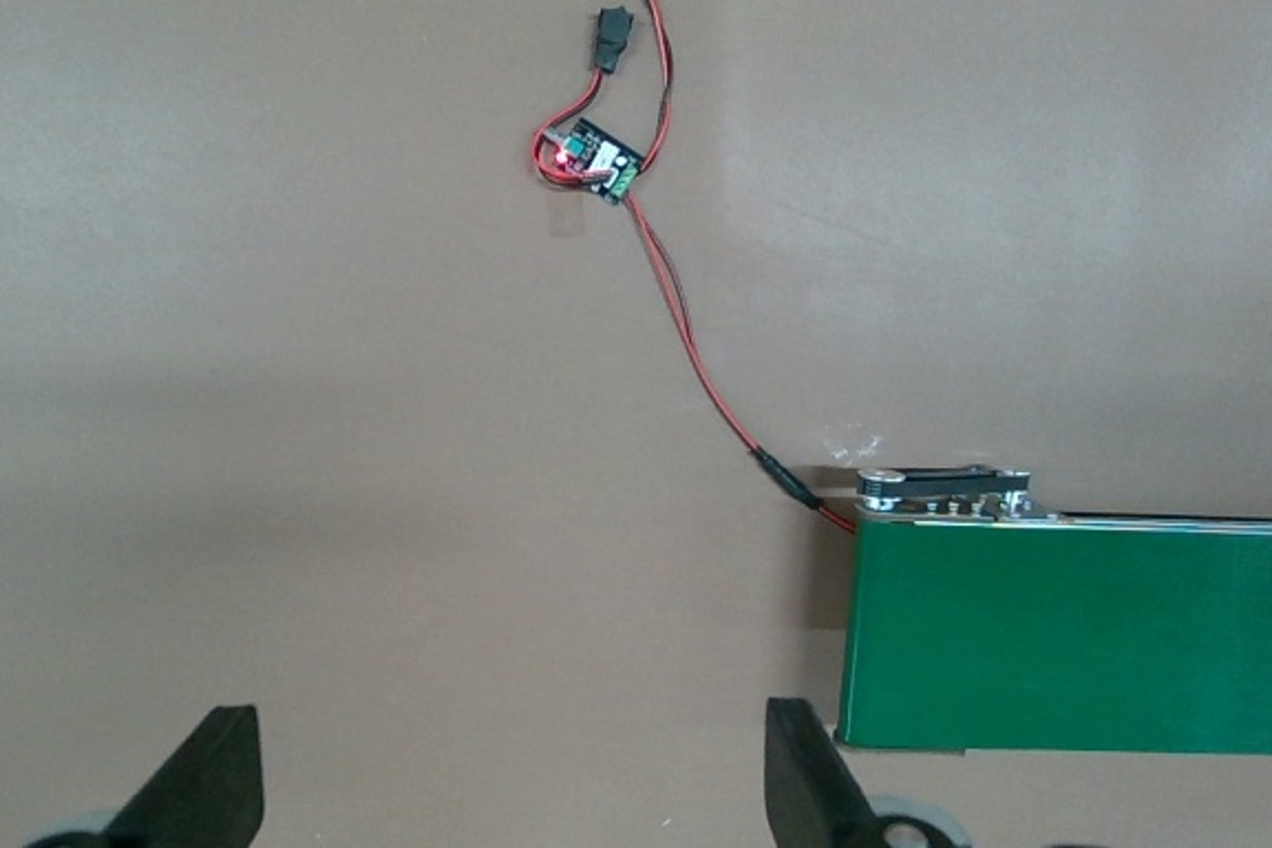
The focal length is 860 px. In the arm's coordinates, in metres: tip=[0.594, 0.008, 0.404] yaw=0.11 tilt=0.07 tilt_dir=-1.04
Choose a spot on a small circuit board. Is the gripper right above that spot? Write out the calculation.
Small circuit board: at (592, 151)
Going straight down, the gripper lands at: (538, 398)
Error right in the picture ≈ 0.038 m
Error up in the picture ≈ 0.158 m
Picture right, in the arm's axes = (cos(yaw), sin(yaw)) = (cos(0.11), sin(0.11)) = (0.994, 0.110)
Picture up, in the arm's axes = (-sin(yaw), cos(yaw)) = (-0.110, 0.994)
Move = error right · picture right + error up · picture up = 0.038 · (0.994, 0.110) + 0.158 · (-0.110, 0.994) = (0.020, 0.161) m
Target = tip + move = (0.594, 0.008) + (0.020, 0.161) = (0.614, 0.169) m
Distance to move = √(0.020² + 0.161²) = 0.162 m
Lined up (within 0.02 m)? 0.162 ≥ 0.02, so no
